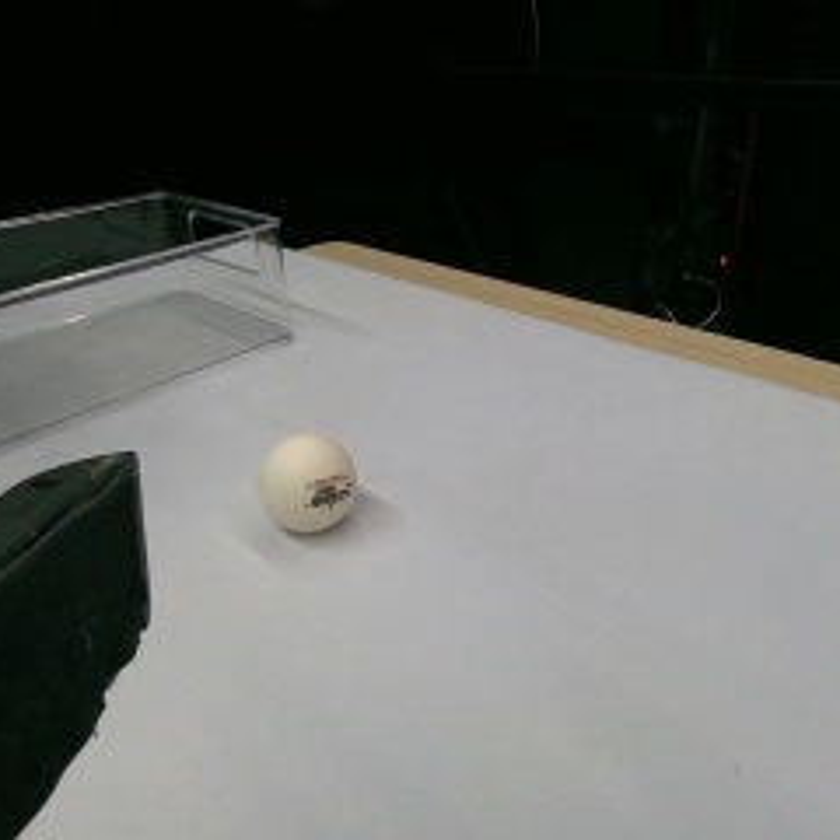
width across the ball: 1.4 inches
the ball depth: 11.4 inches
